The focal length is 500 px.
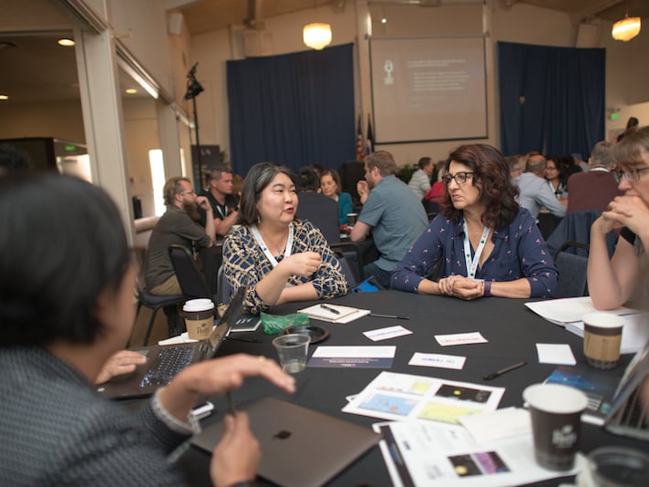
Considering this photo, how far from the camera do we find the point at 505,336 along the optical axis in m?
1.56

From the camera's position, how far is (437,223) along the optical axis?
2556mm

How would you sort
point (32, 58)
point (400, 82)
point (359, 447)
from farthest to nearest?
point (400, 82)
point (32, 58)
point (359, 447)

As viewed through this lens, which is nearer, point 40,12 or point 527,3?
point 40,12

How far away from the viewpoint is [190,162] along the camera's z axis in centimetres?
1012

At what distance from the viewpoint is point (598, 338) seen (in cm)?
129

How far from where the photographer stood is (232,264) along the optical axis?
2269 millimetres

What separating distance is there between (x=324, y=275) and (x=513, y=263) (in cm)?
90

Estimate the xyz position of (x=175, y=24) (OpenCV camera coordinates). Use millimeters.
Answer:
(-2290, -3368, 7632)

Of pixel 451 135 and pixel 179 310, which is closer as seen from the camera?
pixel 179 310

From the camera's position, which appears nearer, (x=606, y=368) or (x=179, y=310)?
(x=606, y=368)

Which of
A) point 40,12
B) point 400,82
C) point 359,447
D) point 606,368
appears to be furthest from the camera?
point 400,82

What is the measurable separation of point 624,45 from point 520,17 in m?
2.78

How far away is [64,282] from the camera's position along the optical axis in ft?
2.21

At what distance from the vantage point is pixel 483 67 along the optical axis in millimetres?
10276

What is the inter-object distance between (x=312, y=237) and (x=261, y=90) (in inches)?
329

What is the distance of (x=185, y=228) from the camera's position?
412cm

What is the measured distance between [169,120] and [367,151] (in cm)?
393

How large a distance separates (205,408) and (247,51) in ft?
32.7

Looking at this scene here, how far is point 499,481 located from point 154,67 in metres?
6.59

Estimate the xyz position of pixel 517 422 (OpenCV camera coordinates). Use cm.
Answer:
(39, 36, 101)

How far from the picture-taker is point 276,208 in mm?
2395

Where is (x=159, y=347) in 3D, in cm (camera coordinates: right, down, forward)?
(-54, 34, 163)
